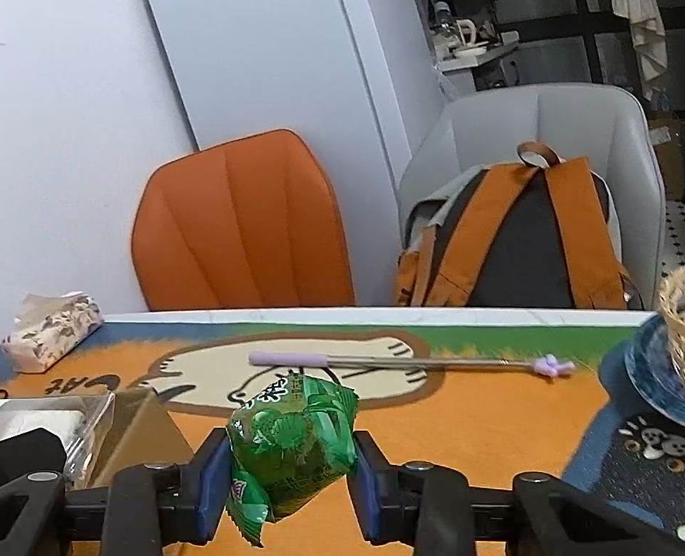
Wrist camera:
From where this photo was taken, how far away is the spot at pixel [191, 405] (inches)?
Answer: 19.7
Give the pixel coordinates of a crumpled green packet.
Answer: [292, 443]
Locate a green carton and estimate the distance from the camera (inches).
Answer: Not visible.
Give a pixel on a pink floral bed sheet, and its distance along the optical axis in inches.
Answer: No pink floral bed sheet visible.
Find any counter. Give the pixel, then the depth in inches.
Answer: [453, 414], 15.7 inches
